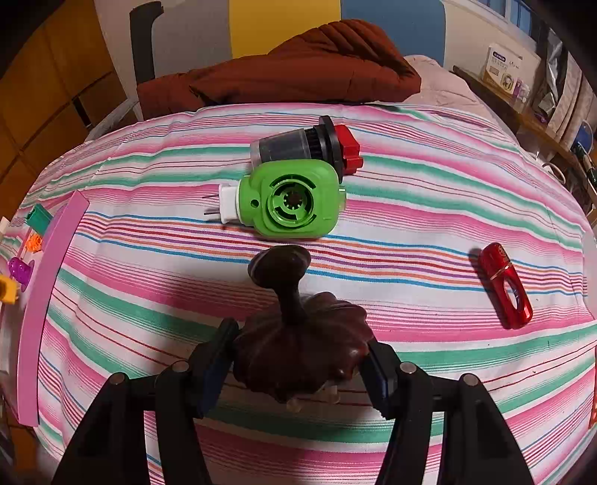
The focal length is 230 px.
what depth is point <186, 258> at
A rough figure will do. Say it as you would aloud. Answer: six inches
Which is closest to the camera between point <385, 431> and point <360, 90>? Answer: point <385, 431>
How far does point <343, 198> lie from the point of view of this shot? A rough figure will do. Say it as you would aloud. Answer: six inches
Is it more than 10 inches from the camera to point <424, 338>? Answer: no
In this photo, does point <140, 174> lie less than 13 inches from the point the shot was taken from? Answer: yes
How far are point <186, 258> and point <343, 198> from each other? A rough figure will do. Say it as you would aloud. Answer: five inches
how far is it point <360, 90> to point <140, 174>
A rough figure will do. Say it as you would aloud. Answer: twelve inches
